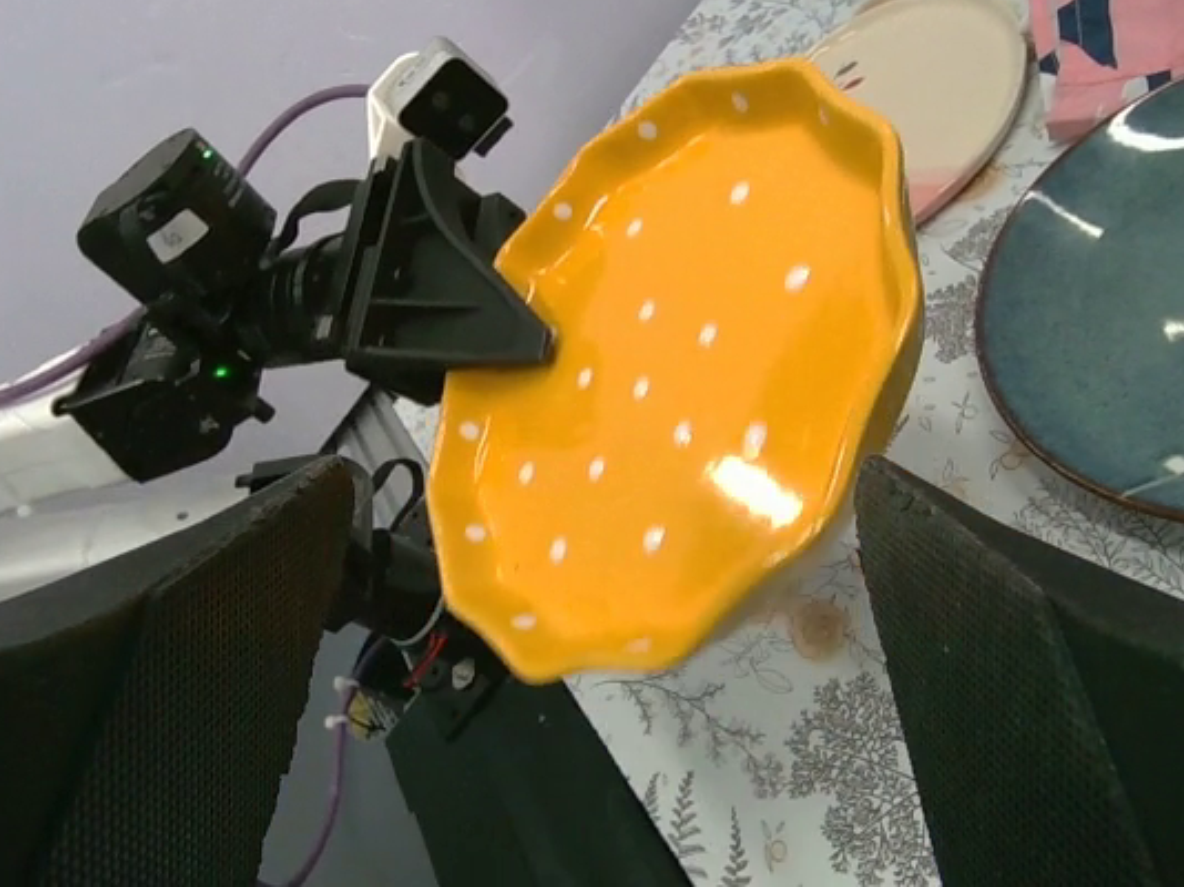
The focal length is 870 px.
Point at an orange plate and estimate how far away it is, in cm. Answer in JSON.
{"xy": [719, 264], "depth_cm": 26.7}
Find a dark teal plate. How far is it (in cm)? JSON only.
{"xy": [1147, 309], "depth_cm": 34.7}
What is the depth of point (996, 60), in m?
0.482
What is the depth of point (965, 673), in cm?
10.2
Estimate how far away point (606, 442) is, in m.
0.276
